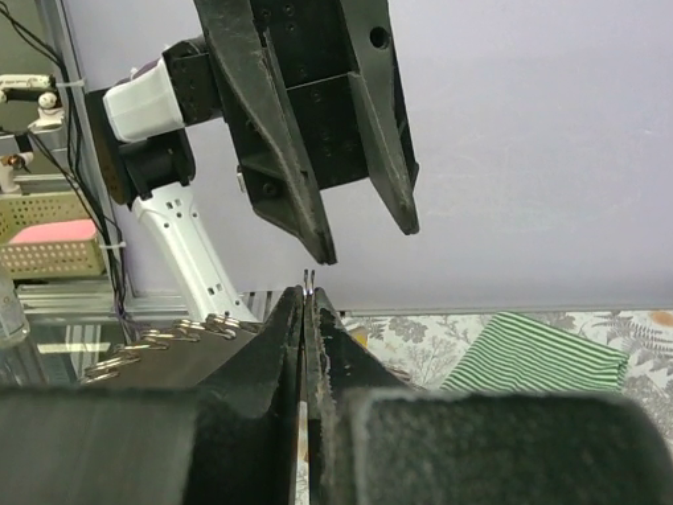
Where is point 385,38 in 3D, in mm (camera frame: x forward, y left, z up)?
(201, -19, 84)

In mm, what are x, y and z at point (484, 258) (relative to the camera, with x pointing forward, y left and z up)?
(879, -246, -9)

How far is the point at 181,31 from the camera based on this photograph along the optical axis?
672 millimetres

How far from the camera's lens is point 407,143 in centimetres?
19.7

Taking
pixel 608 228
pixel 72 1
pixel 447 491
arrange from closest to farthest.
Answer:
pixel 447 491, pixel 72 1, pixel 608 228

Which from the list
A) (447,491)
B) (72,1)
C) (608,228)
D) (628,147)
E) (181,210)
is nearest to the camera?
(447,491)

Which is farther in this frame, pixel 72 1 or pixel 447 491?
pixel 72 1

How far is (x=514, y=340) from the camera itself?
0.774 m

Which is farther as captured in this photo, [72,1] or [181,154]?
[72,1]

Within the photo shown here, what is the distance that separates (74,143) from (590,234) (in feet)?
2.681

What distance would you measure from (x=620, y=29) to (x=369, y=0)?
0.650m

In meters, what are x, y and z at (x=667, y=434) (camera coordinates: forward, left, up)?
(0.647, -0.397, -0.218)

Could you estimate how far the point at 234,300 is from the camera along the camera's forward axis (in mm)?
560

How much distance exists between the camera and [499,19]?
68.7 centimetres

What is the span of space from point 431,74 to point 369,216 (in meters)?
0.235

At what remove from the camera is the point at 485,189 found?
2.672 ft

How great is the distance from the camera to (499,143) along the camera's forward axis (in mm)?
776

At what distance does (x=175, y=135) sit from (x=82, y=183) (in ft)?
0.996

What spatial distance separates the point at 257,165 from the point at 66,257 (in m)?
0.836

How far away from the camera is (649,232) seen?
86.1 cm

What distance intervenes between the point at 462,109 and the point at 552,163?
16.8cm

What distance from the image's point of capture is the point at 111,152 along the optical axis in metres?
0.517
